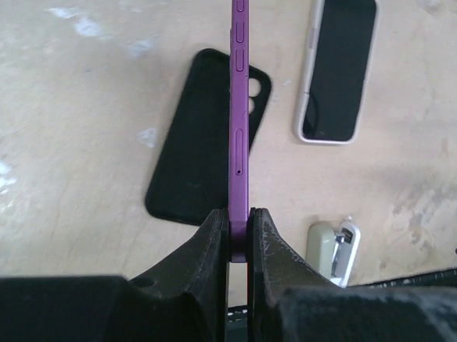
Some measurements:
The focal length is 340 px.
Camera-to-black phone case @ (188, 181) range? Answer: 300 mm
